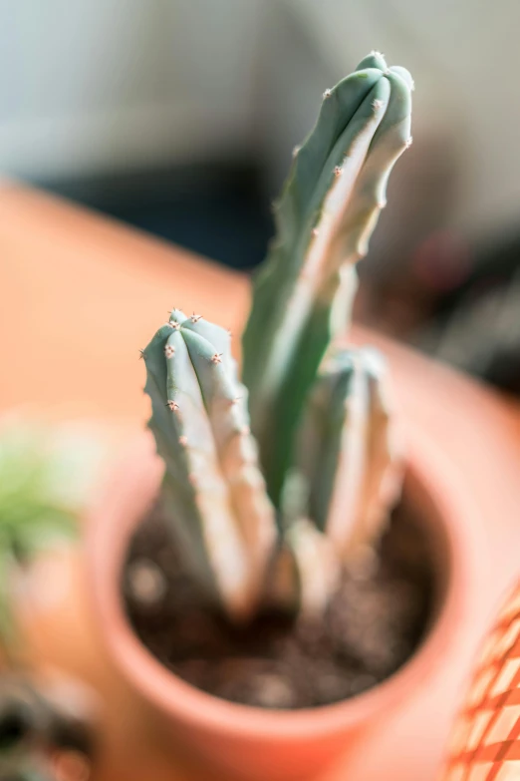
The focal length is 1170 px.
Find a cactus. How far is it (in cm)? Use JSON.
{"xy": [290, 384], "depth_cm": 25.7}
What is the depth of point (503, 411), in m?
0.380
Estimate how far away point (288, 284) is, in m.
0.235
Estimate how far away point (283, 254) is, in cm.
23.7
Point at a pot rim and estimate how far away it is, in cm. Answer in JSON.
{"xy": [250, 716], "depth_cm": 26.2}
